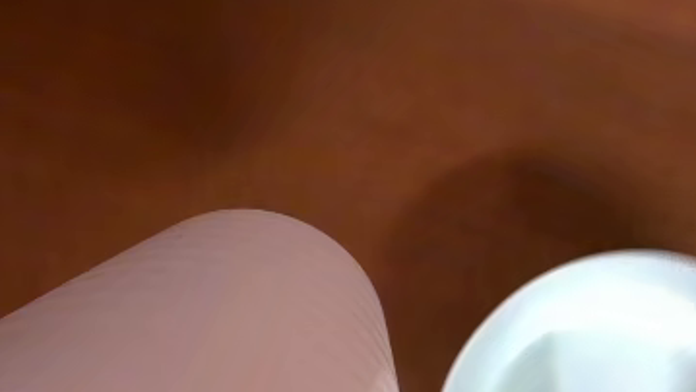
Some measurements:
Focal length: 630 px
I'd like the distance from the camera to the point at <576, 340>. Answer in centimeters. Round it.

22 cm

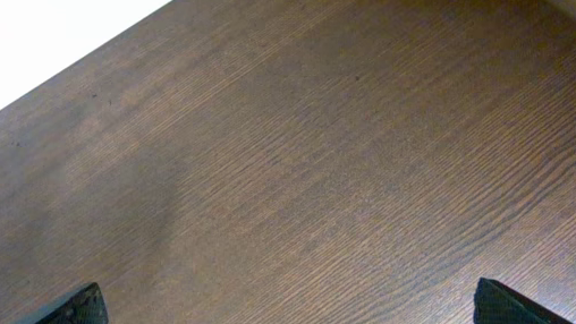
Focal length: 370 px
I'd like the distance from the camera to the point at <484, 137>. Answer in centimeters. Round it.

34 cm

